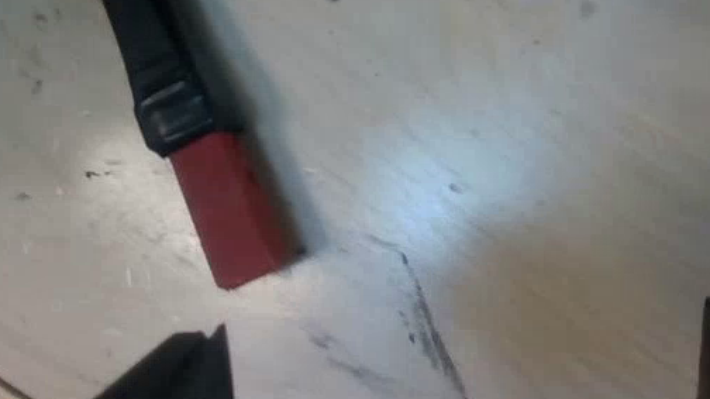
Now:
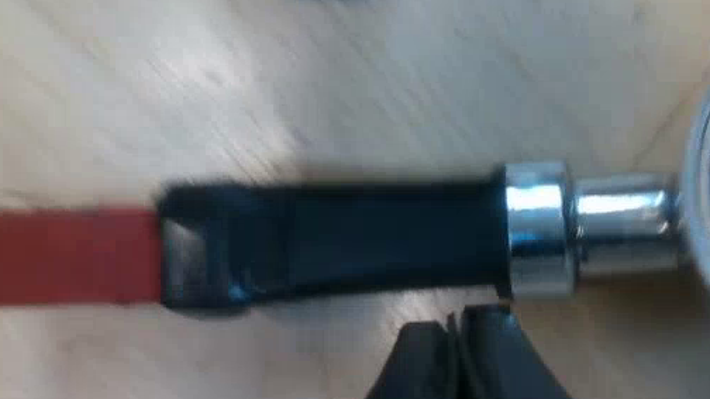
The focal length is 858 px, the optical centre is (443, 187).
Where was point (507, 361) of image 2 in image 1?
on the gripper
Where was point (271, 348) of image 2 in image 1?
out of view
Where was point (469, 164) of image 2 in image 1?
out of view
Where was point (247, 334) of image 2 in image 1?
out of view
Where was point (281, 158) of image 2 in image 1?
out of view
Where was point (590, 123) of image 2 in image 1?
out of view
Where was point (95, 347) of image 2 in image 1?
out of view
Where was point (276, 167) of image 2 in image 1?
out of view
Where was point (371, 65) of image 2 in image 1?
out of view
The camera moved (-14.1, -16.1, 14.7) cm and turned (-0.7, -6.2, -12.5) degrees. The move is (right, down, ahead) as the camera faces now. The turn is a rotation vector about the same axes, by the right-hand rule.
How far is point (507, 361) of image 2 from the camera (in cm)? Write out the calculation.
Match in image 1: it moves with the camera, so can't triangulate
Estimated depth ≈ 9.8 cm
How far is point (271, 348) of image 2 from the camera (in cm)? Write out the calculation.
Match in image 1: out of view, so can't triangulate
Estimated depth ≈ 18.8 cm
